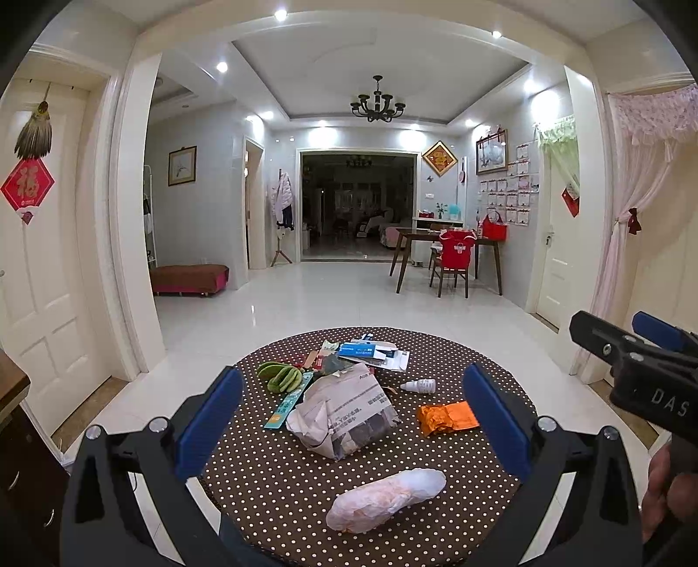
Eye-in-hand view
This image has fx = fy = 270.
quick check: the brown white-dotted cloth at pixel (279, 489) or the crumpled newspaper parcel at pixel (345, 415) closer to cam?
Closer: the brown white-dotted cloth
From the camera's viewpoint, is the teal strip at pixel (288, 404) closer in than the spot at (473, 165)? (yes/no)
yes
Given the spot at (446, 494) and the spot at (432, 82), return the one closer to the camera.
The spot at (446, 494), I think.
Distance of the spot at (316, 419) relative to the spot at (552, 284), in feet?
Best guess: 9.8 ft.
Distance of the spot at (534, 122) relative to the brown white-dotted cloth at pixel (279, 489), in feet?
Estimated: 11.6 ft.
